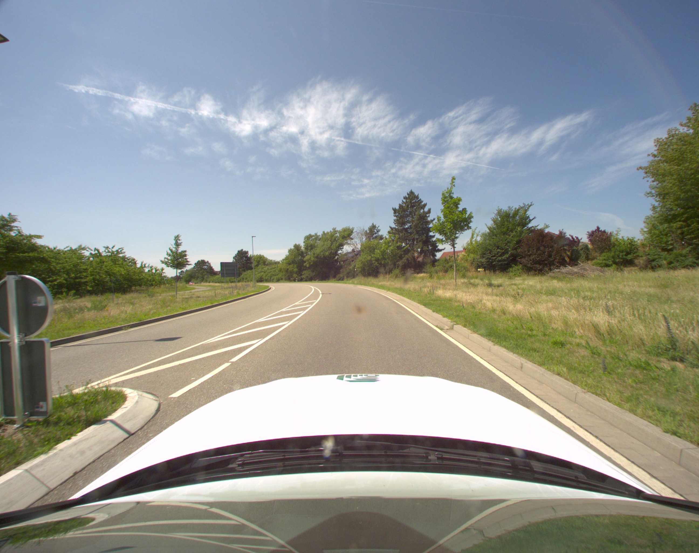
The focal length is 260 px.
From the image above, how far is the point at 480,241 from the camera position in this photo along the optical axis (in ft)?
112

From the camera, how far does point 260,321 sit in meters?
8.88

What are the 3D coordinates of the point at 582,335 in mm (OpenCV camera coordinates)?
(4434, 1165, 5095)

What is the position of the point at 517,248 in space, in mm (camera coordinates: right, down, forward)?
(18887, -2995, 30214)

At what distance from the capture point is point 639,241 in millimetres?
23730

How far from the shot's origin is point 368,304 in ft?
40.6

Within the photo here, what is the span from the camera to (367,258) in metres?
44.7

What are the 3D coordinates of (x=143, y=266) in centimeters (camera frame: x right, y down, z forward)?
(-3431, -141, 4246)

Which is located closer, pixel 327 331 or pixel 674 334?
pixel 674 334

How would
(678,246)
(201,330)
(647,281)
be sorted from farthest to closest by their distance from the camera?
(678,246), (647,281), (201,330)

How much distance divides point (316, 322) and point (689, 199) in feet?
90.2

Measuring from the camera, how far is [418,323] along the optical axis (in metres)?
7.80

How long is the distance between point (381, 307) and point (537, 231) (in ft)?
78.3

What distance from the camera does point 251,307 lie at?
13653mm

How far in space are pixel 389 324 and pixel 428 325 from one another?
3.59 ft

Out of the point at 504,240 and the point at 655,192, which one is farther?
the point at 504,240

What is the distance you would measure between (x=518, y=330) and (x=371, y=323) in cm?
383

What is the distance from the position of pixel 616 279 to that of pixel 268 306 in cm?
1741

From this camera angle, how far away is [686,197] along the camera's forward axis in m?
18.0

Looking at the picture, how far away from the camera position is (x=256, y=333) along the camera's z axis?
688cm

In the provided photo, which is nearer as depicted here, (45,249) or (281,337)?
(281,337)

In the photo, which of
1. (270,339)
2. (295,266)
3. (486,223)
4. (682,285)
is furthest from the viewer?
(295,266)

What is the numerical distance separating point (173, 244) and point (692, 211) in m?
41.2
